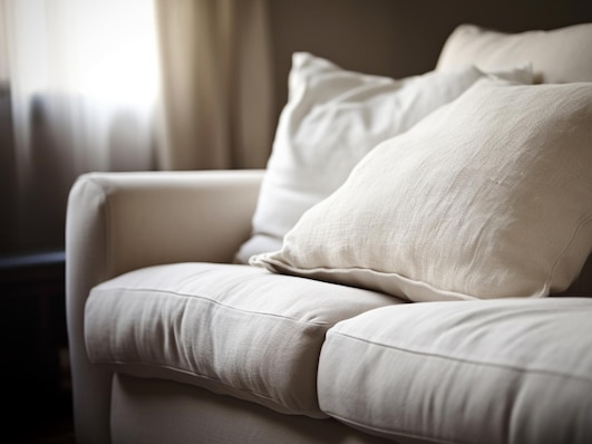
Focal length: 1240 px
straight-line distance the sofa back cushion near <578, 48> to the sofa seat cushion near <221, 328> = 0.94 m.
